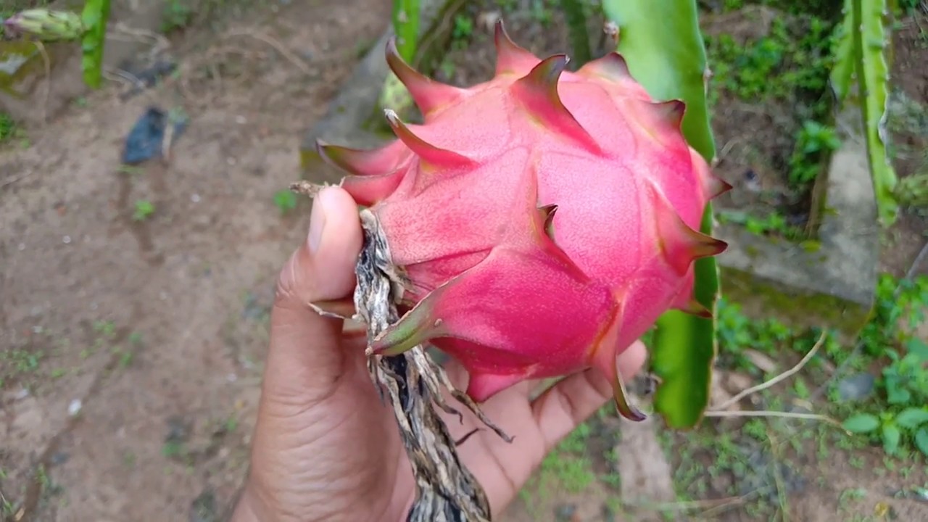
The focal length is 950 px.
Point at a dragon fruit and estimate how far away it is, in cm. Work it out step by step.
Location: (534, 217)
Edges: (342, 187), (724, 243)
Size in the image = sqrt((724 - 342)^2 + (243 - 187)^2) = 386 px
Actual size: about 11.5 cm
Depth = focal length * actual size / size in the image = 950 * 11.5 / 386 = 28.3 cm
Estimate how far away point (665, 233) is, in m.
0.282
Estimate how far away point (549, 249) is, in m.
0.270
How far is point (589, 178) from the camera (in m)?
0.278
